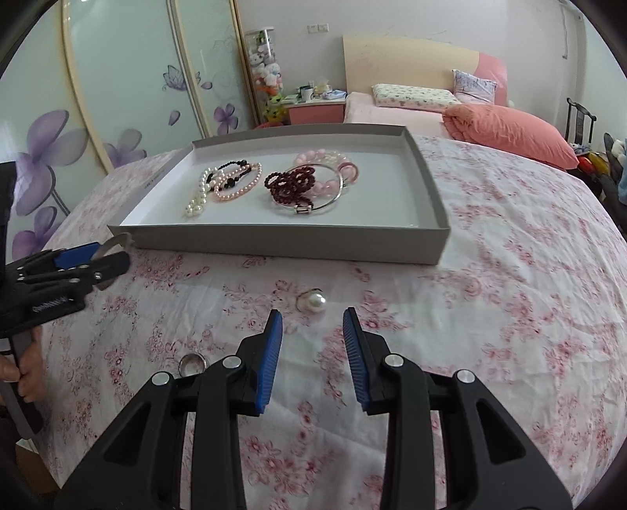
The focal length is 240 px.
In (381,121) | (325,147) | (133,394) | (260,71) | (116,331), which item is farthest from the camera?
(260,71)

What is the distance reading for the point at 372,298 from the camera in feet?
0.484

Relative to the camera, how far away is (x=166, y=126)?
3.335ft

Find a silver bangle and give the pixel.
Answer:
[325,202]

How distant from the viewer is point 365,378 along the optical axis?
0.239 ft

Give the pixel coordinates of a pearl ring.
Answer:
(315, 301)

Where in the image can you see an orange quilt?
(513, 131)

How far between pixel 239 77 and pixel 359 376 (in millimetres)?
2240

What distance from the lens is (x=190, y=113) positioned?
117.6cm

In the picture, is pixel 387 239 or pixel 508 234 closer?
pixel 387 239

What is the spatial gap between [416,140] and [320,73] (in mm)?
1904

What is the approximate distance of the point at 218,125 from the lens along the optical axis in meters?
1.459

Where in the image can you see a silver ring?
(192, 362)

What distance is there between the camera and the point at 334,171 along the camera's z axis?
0.745 ft

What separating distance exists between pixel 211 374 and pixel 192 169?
13.13 inches

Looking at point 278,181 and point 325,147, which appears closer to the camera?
point 278,181

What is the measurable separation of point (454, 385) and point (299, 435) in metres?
0.080

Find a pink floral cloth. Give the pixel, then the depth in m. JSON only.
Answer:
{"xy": [509, 314], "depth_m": 0.121}

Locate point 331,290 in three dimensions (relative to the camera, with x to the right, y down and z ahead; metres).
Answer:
(0.012, 0.023, 0.156)

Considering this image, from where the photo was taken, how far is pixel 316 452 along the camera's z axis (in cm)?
9.0

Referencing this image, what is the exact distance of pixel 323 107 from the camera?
1.585m

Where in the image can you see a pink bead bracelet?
[239, 184]

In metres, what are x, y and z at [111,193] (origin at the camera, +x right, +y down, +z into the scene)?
(-0.404, -0.123, 0.348)
